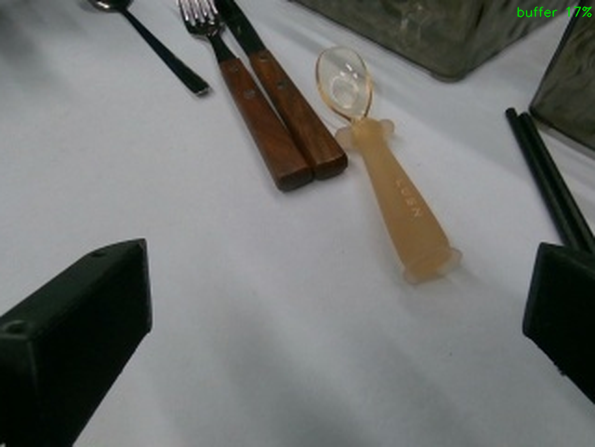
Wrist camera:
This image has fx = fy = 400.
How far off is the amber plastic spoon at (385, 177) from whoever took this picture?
0.160 m

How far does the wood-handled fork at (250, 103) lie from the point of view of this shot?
0.200 m

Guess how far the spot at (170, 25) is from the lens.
0.273 m

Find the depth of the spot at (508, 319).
0.137 m

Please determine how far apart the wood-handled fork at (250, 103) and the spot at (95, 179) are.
0.084 m

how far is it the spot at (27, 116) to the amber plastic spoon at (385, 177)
0.206 m

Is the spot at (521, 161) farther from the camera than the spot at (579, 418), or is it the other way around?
the spot at (521, 161)

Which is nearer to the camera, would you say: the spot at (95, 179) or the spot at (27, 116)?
the spot at (95, 179)

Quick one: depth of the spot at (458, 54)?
0.198 m

